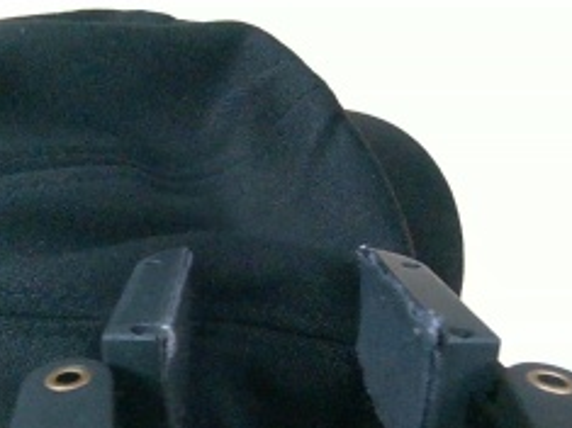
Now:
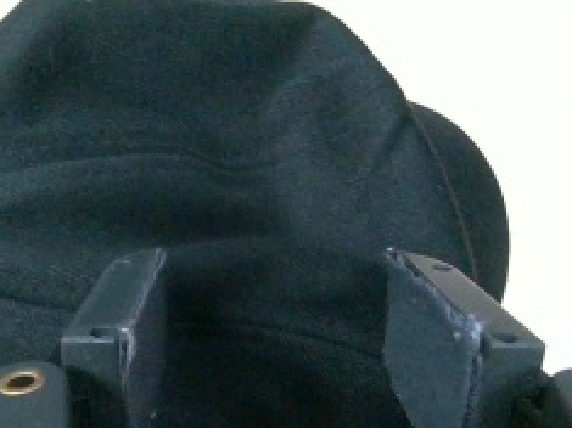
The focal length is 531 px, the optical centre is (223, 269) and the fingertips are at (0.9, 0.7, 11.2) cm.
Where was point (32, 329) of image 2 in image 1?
out of view
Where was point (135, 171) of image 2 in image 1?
[73, 182]
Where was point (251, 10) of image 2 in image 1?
[183, 31]
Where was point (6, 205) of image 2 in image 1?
out of view
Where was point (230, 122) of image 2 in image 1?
[171, 136]
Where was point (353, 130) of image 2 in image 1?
[288, 132]
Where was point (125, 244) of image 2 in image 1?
[66, 251]
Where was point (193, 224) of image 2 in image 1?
[134, 231]
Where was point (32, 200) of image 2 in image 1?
out of view
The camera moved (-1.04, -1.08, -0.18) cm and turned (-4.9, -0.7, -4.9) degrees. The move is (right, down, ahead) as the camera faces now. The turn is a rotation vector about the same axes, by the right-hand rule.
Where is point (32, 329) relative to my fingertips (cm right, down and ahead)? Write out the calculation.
Same point in image 1: out of view, so can't triangulate
Depth ~ 9.5 cm
Right of the camera = (x - centre x) * depth / focal length = (32 - 223) * 9.5 / 531 = -3.4 cm
Down from the camera = (y - centre y) * depth / focal length = (329 - 269) * 9.5 / 531 = 1.1 cm
Offset = (right, down, depth) - fingertips = (-3.4, 1.1, 9.5) - (0.9, 0.7, 11.2) = (-4.3, 0.4, -1.7) cm
Between the fingers? maybe
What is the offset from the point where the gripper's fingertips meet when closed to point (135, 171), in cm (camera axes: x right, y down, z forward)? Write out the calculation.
Same point in image 1: (73, 182)
Lens distortion: small
With the camera's turn undone = (73, 182) rotated by (4.9, 0.7, 4.9) degrees = (87, 122)
Parallax in y = 122 - 171 = -49 px
Pixels from centre = 122 - 269 = -147 px
Depth = (focal length * move down - pixels from centre * move ahead) / parallax = (531 * (-1.08) - (-147) * (-0.18)) / (-49) = (-573.48 - 26.46) / (-49) = -599.94 / (-49) = 12.2 cm
Right of the camera = (x - centre x) * depth / focal length = (135 - 223) * 12.2 / 531 = -2.0 cm
Down from the camera = (y - centre y) * depth / focal length = (171 - 269) * 12.2 / 531 = -2.3 cm
Offset = (right, down, depth) - fingertips = (-2.0, -2.3, 12.2) - (0.9, 0.7, 11.2) = (-2.9, -3.0, 1.0) cm
Between the fingers? no
